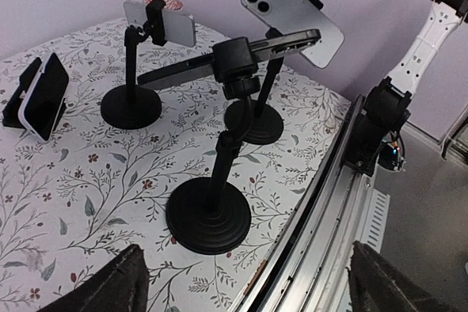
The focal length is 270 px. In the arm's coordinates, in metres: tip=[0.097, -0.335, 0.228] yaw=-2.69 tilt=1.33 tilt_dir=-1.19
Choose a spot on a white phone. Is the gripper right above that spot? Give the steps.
White phone: at (41, 104)
Where the gripper would land: below the image
Offset right in the image ≈ -0.280 m
Offset up in the image ≈ 0.232 m
Image right, in the arm's axes = (cos(yaw), sin(yaw)) = (cos(-2.69), sin(-2.69)) = (-0.900, -0.436)
Image up, in the arm's axes = (-sin(yaw), cos(yaw)) = (0.436, -0.900)
Move = offset right × image right + offset up × image up = -0.280 × (-0.900, -0.436) + 0.232 × (0.436, -0.900) = (0.353, -0.087) m
Target = tip + move = (0.097, -0.335) + (0.353, -0.087) = (0.450, -0.422) m
Distance to move = √(0.353² + (-0.087)²) = 0.364 m
Lined up (within 0.02 m)? 0.364 ≥ 0.02, so no
